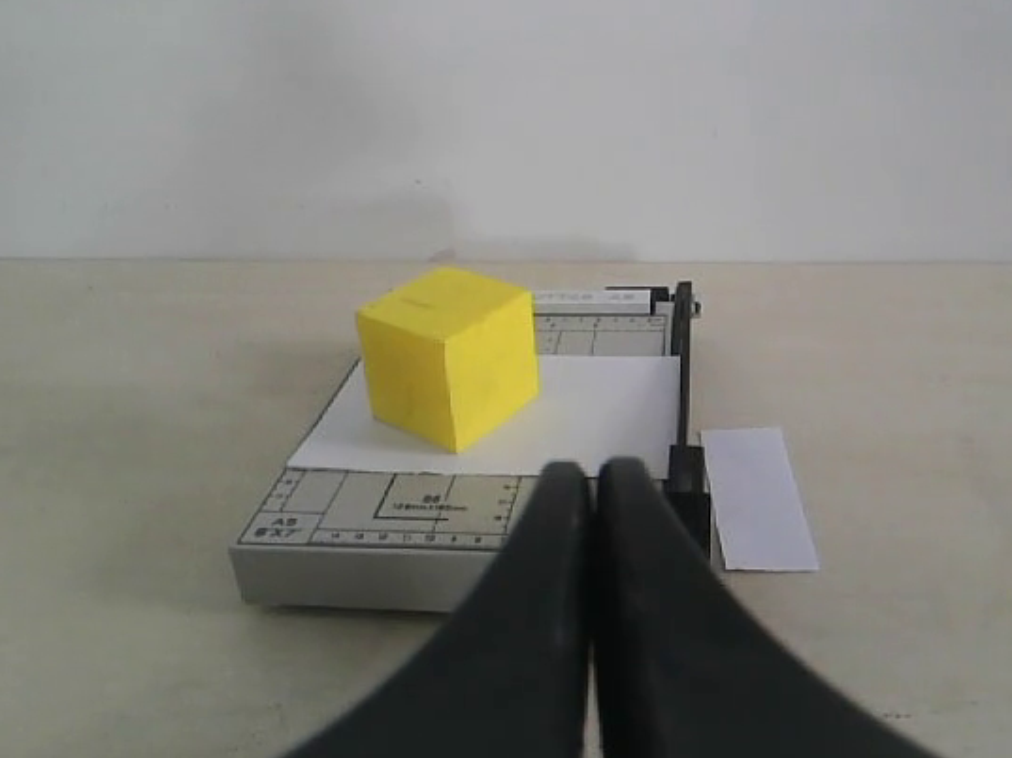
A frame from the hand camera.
(1) Do you know how wide the cube seen at (x=451, y=336) is?
Solution: 8.3 cm.
(2) Where along the depth axis is the paper seen at (x=752, y=481), counting from the camera?
Solution: 46.3 cm.
(3) Could you tell me how far apart the paper seen at (x=752, y=481) and the cube seen at (x=451, y=336) really are?
Solution: 17.0 cm.
(4) Range to the cube seen at (x=451, y=336)?
Solution: 40.7 cm.
